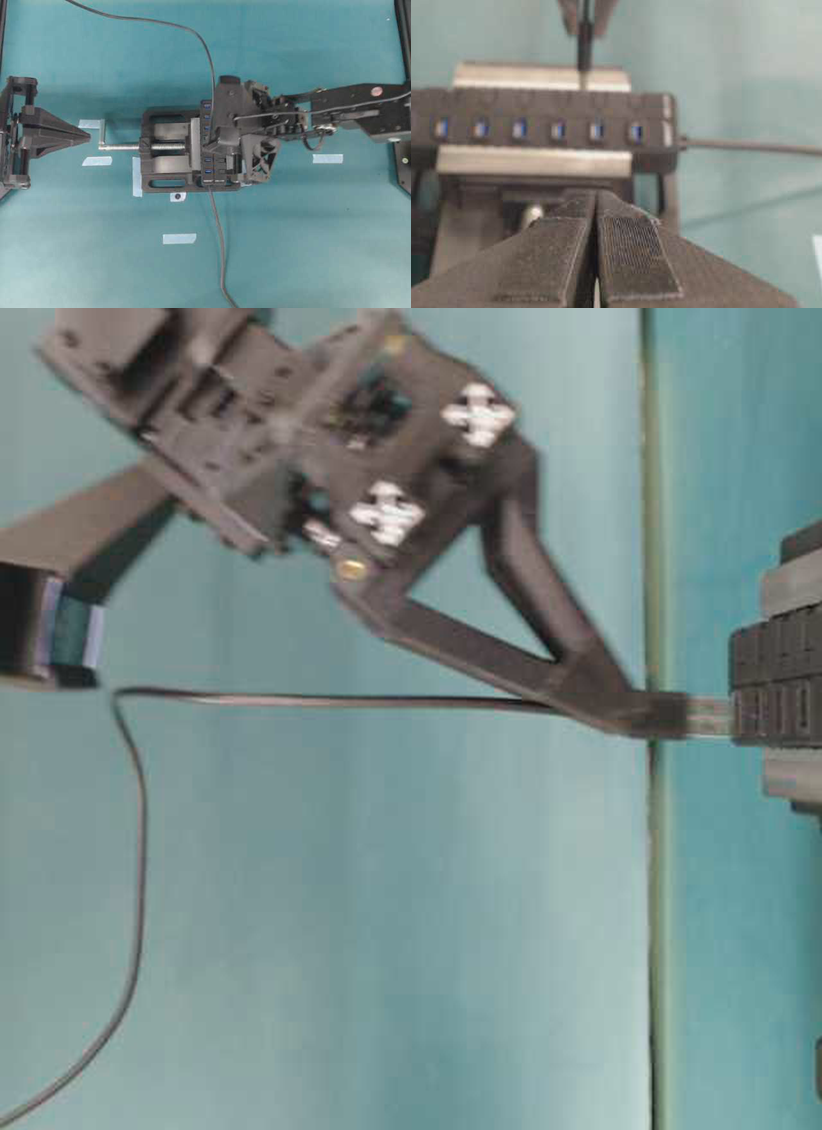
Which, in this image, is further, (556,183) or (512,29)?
(512,29)

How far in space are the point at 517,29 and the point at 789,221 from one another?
0.728 ft

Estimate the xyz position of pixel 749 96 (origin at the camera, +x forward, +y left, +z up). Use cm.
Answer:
(46.7, -8.5, 3.7)

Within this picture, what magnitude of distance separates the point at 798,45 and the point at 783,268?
17.9 centimetres

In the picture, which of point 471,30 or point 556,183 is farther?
point 471,30

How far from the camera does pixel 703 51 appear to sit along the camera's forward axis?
491 mm

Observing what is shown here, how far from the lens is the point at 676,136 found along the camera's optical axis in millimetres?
376

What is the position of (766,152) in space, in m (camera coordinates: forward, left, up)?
(0.437, -0.090, 0.001)

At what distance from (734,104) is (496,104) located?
0.520 ft

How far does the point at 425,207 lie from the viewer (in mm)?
399

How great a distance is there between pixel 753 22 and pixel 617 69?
0.470ft

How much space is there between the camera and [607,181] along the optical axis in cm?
36.0

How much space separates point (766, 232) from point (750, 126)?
7.7cm

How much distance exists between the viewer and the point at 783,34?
1.658 feet

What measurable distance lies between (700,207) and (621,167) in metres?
0.071

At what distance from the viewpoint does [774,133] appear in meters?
0.448

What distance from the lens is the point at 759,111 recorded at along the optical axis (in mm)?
459

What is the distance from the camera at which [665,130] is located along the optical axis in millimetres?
375

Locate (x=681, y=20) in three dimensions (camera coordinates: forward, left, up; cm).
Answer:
(51.0, -4.5, 9.3)

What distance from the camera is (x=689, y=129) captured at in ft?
1.464
